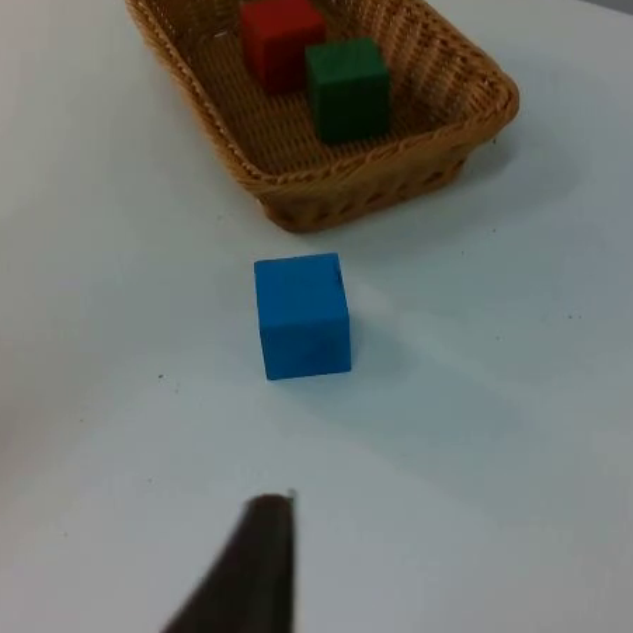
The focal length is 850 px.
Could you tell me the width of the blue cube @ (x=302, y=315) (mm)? Measured across, the blue cube @ (x=302, y=315) comes to 48 mm.
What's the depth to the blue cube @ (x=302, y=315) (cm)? The camera sees the blue cube @ (x=302, y=315) at a depth of 45 cm.
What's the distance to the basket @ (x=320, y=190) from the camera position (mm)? In camera coordinates, the basket @ (x=320, y=190) has a depth of 506 mm.
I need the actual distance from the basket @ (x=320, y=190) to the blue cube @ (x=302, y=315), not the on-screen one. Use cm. Between the basket @ (x=320, y=190) and the blue cube @ (x=302, y=315), the distance is 9 cm.
